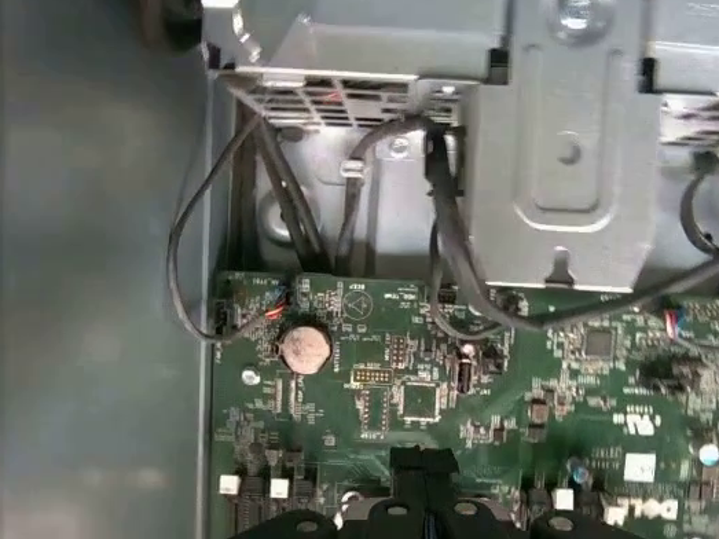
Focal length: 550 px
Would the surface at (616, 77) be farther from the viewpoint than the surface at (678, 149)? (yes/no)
No
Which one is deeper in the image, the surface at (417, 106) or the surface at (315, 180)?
The surface at (315, 180)
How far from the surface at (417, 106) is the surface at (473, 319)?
9.6 cm
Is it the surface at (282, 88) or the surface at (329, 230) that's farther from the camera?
The surface at (329, 230)
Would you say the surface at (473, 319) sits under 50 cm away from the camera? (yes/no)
Yes
